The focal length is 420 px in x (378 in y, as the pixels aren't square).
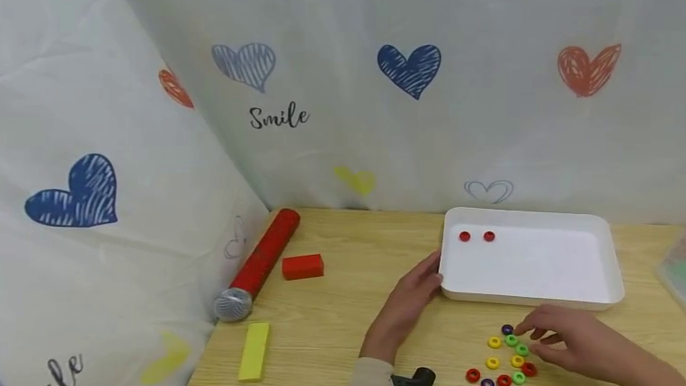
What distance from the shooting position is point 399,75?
542mm

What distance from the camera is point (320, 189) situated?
30.13 inches

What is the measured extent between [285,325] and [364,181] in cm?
28.5

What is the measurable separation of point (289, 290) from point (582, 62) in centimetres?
53.8

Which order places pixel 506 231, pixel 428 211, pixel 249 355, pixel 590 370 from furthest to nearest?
pixel 428 211
pixel 506 231
pixel 249 355
pixel 590 370

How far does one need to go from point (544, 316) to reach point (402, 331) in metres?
0.185

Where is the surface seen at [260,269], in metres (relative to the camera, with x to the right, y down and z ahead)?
(-0.131, 0.136, 0.694)

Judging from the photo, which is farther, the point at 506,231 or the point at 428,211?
the point at 428,211

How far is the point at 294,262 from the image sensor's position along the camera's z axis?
679 millimetres

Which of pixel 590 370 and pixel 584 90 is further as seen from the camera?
pixel 584 90

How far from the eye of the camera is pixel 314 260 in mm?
685

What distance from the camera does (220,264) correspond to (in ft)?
2.087

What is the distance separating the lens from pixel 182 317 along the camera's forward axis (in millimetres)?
563

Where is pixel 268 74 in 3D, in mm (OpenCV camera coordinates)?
(-91, -163, 583)

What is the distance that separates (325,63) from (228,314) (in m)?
0.405

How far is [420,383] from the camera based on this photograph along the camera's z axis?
49.7 cm

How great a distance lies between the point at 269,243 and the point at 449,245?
29.7cm

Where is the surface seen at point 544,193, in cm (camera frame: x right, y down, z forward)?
(33.1, -0.1, 65.2)

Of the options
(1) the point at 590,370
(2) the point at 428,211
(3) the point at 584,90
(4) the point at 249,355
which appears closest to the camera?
(1) the point at 590,370

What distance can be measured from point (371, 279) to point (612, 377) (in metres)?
0.376

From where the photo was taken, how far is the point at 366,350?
51.0 cm

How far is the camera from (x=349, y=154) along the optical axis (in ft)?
2.219
